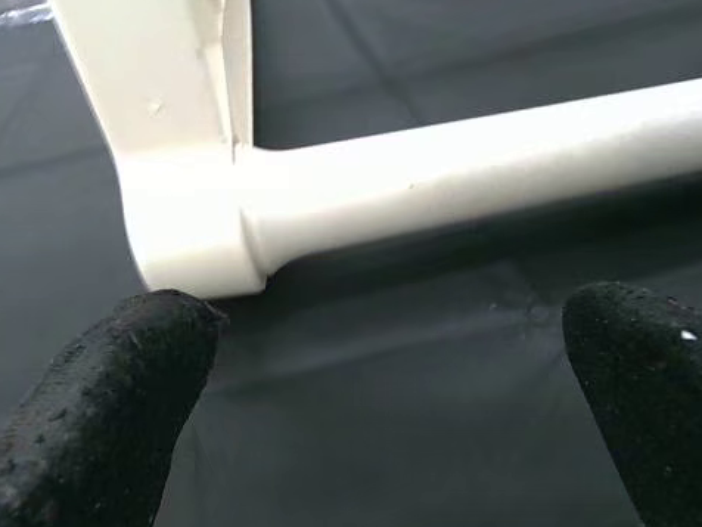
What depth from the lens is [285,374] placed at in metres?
0.183

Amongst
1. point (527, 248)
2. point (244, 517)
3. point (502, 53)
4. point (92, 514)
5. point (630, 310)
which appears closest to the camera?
point (92, 514)

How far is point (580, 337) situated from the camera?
0.099 metres

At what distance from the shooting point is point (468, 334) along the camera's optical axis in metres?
0.184

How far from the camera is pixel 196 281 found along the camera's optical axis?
18.2 cm

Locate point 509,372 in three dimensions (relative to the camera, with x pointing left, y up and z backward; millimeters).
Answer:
(-45, -31, -172)

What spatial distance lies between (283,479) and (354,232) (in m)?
0.074

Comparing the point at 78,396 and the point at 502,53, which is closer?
the point at 78,396

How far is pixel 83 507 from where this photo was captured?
0.062m

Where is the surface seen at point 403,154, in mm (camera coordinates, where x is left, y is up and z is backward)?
(-16, 33, -181)

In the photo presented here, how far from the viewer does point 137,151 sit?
184mm

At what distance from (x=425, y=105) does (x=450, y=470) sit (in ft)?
0.651

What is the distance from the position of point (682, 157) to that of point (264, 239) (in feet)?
0.419

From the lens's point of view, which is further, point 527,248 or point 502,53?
point 502,53

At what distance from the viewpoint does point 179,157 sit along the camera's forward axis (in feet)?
0.607

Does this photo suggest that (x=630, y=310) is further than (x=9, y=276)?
No

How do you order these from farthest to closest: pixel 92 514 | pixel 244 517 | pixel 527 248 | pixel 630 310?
pixel 527 248, pixel 244 517, pixel 630 310, pixel 92 514

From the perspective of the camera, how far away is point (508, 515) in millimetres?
142

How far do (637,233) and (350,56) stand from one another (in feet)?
0.729

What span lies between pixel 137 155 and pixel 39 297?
8.8cm

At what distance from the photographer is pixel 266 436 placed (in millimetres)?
169

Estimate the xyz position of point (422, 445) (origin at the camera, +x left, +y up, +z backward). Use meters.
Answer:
(-0.019, -0.048, -0.160)

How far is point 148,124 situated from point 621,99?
142 millimetres
